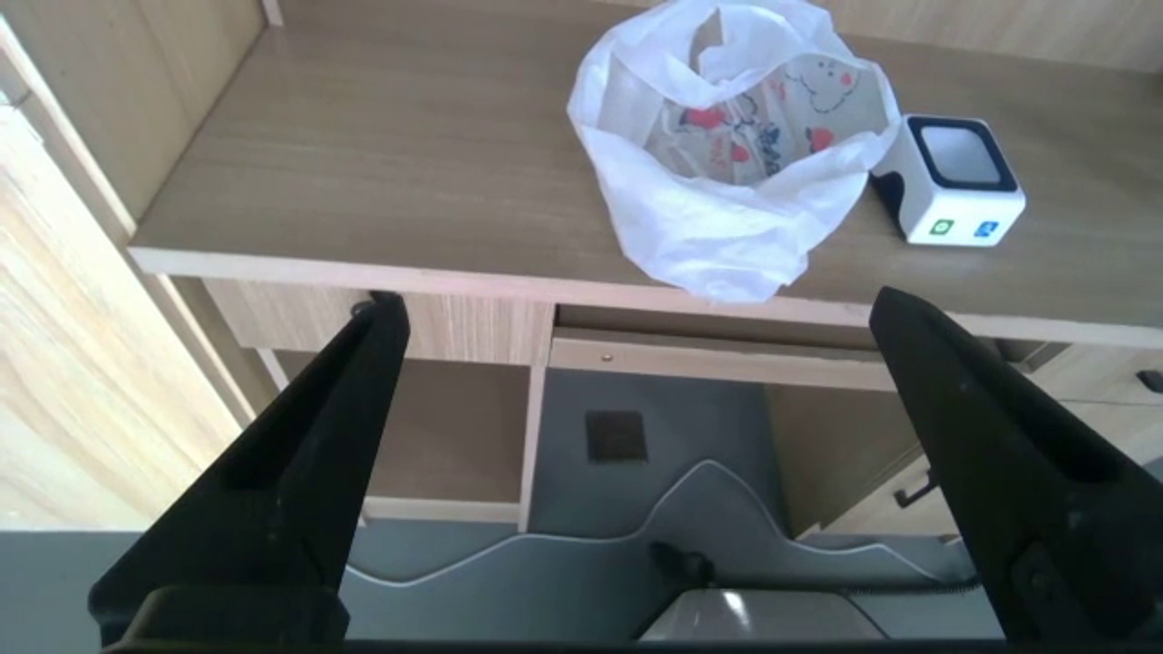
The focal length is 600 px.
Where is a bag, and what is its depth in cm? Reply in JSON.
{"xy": [736, 118], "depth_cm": 61.4}
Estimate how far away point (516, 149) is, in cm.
55.3
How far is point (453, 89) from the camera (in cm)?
59.7
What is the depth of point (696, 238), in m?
0.443
